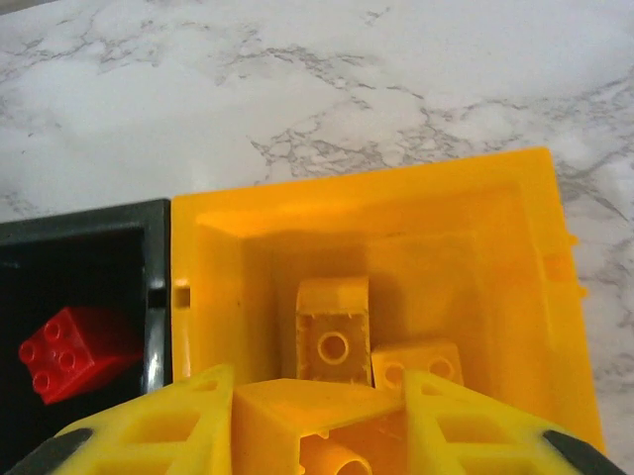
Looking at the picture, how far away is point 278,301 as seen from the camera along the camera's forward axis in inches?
7.69

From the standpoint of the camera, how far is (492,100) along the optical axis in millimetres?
191

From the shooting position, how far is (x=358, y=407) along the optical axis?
78 millimetres

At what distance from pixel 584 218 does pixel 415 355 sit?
0.104 m

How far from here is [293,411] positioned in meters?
0.075

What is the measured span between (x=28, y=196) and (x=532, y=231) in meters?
0.286

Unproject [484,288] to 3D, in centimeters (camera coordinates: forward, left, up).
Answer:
(17.6, -7.6, -2.2)

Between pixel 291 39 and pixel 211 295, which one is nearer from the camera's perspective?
pixel 211 295

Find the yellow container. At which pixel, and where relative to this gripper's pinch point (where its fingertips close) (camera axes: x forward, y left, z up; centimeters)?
(396, 212), offset (4.2, -2.7, 4.6)

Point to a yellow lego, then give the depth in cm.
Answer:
(319,404), 8.0 cm

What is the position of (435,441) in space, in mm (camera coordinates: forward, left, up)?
(60, -18, -31)

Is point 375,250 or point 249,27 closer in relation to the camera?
point 375,250

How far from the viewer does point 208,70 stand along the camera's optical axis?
23.2 cm

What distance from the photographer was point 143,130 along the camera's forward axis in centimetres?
23.6

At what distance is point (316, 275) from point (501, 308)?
84mm

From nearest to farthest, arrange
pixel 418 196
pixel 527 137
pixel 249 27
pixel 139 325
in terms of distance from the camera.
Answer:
pixel 418 196 < pixel 527 137 < pixel 139 325 < pixel 249 27

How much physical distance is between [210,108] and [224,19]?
58 mm

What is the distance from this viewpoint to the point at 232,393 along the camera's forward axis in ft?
0.254

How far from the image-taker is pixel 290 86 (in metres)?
0.218
